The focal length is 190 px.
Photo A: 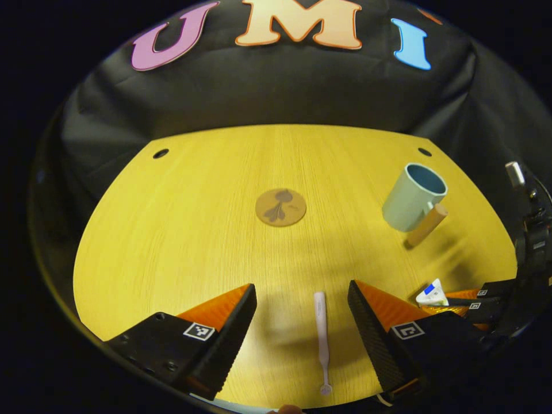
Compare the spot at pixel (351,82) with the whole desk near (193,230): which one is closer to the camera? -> That's the whole desk near (193,230).
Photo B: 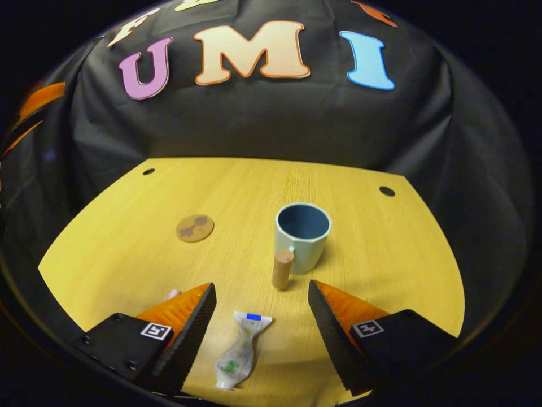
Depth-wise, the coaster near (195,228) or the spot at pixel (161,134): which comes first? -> I'd say the coaster near (195,228).
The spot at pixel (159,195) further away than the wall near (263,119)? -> No.
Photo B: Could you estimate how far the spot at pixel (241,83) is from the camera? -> The camera is 0.453 metres from the spot at pixel (241,83).
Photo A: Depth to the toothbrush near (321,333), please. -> About 0.169 metres.
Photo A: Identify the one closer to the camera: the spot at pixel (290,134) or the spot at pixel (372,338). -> The spot at pixel (372,338) is closer.
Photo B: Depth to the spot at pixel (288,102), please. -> Looks like 0.491 metres.
